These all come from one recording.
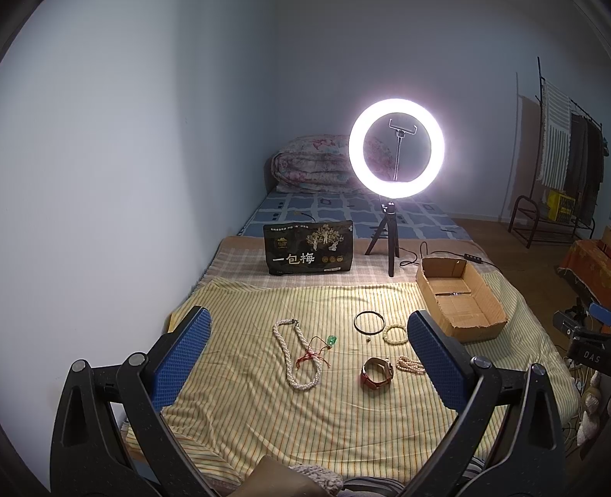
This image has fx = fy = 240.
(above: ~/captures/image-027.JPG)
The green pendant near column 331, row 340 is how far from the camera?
Approximately 18.2 inches.

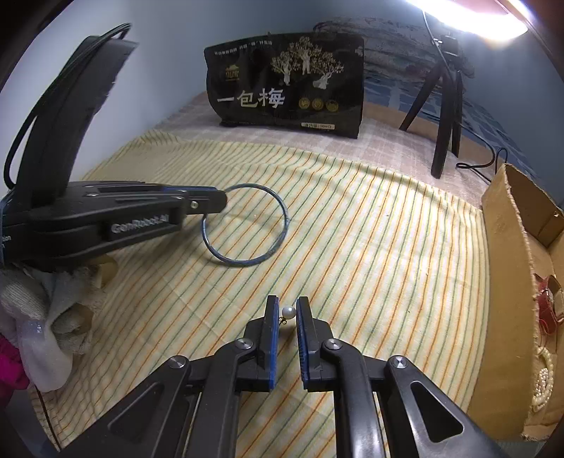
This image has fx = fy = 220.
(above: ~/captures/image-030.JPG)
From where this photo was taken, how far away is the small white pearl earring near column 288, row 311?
Approximately 5.1 inches.

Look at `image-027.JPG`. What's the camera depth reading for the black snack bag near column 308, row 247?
25.1 inches from the camera.

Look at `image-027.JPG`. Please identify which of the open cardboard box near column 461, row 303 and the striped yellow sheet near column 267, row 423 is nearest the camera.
Pretty sure it's the striped yellow sheet.

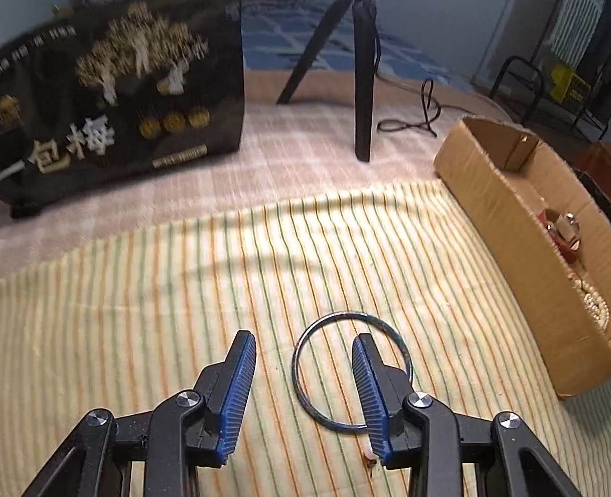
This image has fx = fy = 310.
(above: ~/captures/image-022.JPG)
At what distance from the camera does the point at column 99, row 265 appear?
Around 6.8 inches.

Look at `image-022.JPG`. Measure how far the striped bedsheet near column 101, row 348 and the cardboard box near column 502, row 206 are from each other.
Roughly 11.5 inches.

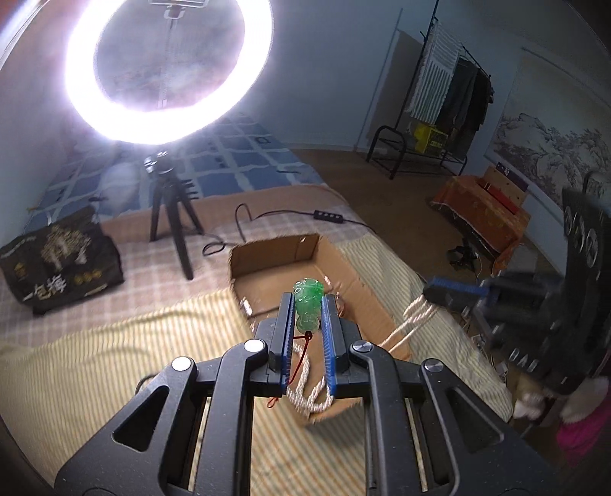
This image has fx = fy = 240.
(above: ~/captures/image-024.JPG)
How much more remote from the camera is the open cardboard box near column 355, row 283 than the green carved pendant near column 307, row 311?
Something like 9.2 inches.

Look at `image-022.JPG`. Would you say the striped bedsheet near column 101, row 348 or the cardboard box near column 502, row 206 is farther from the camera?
The cardboard box lies farther out.

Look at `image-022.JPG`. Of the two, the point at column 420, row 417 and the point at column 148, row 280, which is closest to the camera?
Should be the point at column 420, row 417.

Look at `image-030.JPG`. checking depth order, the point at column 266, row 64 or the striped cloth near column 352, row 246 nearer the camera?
The striped cloth near column 352, row 246 sits closer.

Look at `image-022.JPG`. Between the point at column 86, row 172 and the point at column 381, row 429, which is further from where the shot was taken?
My answer is the point at column 86, row 172.

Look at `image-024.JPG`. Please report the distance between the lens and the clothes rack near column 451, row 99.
The clothes rack near column 451, row 99 sits about 62.5 inches away.

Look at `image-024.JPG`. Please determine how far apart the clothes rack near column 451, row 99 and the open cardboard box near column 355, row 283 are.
It comes to 88.6 inches.

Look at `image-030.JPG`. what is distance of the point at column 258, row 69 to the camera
That's 9.0 inches.

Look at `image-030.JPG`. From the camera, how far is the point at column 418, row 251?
Somewhere near 6.0 inches.

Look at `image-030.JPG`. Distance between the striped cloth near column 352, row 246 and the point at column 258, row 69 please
10.7 inches

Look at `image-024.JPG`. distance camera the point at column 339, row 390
I'd estimate 2.6 inches.

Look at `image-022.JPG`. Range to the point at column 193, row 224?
That's 7.9 inches.

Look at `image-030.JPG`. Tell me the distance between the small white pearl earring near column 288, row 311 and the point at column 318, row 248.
My estimate is 2.2 inches.

